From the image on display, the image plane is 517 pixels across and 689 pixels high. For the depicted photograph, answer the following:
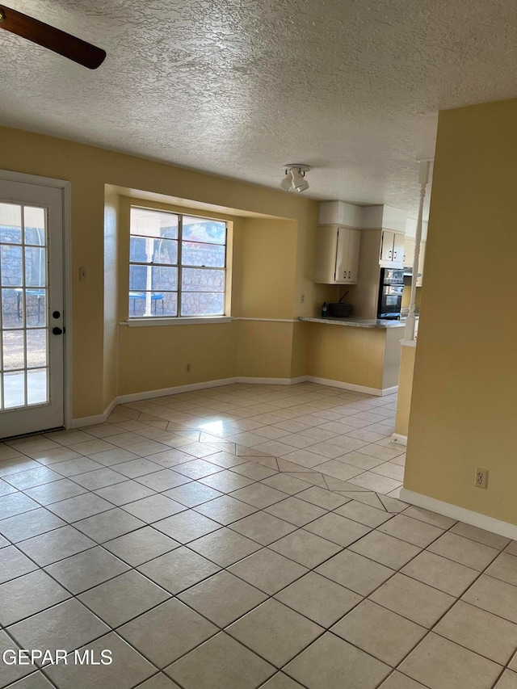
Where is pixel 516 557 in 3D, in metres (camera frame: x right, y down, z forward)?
(1.35, 1.11, 2.63)

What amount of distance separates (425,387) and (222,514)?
4.70 ft

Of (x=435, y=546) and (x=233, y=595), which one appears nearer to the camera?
(x=233, y=595)

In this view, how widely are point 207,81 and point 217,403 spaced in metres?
3.52

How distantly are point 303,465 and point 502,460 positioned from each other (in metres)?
1.43

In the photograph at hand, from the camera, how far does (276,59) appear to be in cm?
232

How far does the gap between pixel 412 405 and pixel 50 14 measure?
271 cm

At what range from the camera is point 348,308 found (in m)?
6.80

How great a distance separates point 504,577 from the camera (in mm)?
2453

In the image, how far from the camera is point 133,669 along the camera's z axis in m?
1.78

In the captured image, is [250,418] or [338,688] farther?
[250,418]

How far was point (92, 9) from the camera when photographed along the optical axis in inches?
77.0

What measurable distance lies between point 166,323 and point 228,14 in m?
3.97

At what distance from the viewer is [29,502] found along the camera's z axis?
298 cm

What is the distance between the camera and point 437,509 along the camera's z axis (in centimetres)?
309

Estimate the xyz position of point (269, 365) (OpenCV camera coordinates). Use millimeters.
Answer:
(143, 276, 6617)

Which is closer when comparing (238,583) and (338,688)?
(338,688)

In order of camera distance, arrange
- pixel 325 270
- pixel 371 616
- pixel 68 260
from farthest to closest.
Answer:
pixel 325 270
pixel 68 260
pixel 371 616

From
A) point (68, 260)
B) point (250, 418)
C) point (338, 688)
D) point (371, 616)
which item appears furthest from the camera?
point (250, 418)

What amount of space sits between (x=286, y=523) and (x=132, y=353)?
3085 millimetres

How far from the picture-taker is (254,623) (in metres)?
2.03

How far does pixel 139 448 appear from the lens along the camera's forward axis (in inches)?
156

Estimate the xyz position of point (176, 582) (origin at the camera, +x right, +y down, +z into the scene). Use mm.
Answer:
(-371, 1078, 2279)
